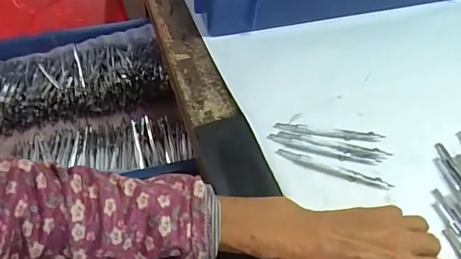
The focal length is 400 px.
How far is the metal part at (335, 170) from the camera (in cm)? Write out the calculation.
Opposite edges: (275, 151), (391, 187)
True span ≈ 11.6 cm
Span in pixels = √((391 - 275)² + (187 - 151)²) = 121 px
Depth = focal length × true span / span in pixels = 400 × 11.6 / 121 = 38.3 cm
